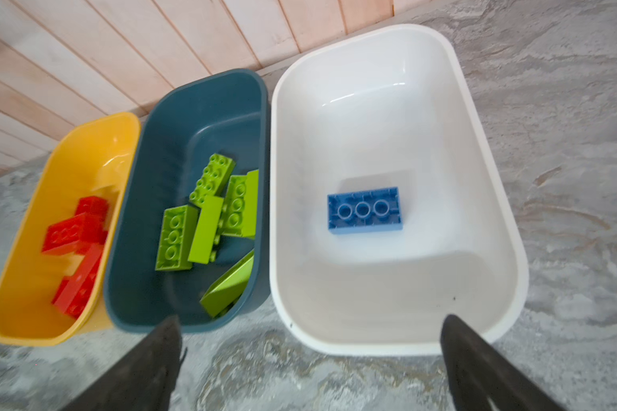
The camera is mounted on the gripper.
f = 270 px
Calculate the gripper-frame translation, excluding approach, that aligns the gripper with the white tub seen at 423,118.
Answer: 11.1 centimetres to the right, 1.8 centimetres up
